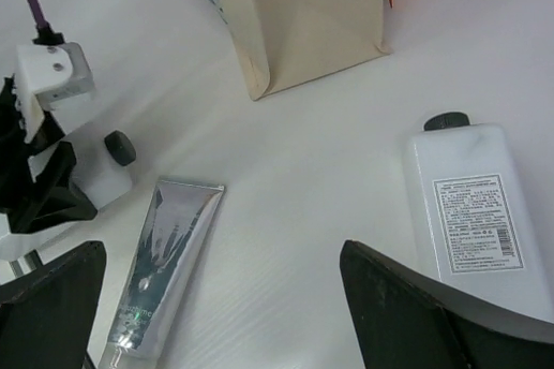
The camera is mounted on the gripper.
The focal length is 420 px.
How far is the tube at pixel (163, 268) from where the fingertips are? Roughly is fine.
Right now, the tube at pixel (163, 268) is 0.25 m from the gripper tips.

